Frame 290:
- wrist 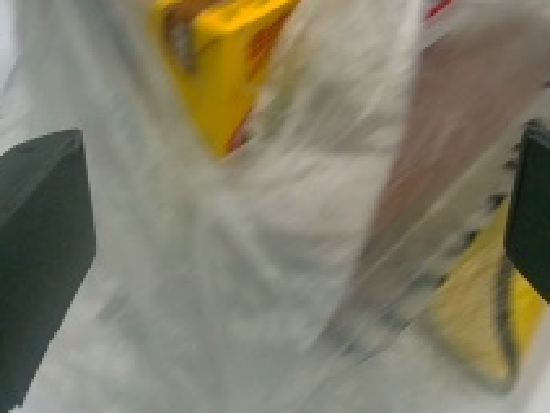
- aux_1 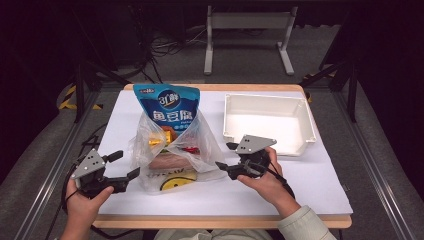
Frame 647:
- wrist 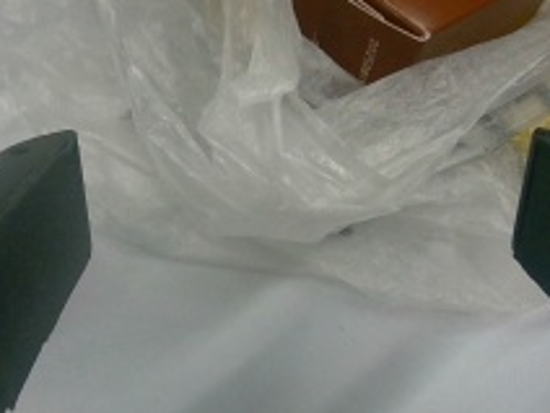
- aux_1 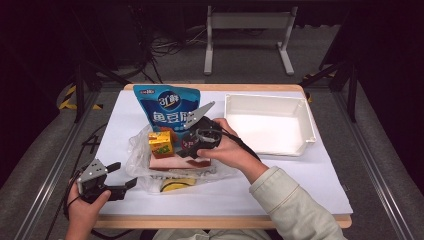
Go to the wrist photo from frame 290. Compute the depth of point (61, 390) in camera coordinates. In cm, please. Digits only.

19.1

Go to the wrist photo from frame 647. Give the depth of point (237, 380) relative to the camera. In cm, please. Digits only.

14.1

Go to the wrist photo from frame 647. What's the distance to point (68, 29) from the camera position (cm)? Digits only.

17.6

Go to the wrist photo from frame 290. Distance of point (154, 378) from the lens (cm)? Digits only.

19.5

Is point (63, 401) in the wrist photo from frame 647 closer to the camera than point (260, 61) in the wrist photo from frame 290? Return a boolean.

True

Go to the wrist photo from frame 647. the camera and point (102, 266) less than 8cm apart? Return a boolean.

False

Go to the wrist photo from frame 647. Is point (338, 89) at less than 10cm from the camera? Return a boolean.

False

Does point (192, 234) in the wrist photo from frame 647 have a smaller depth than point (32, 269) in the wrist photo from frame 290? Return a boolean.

False

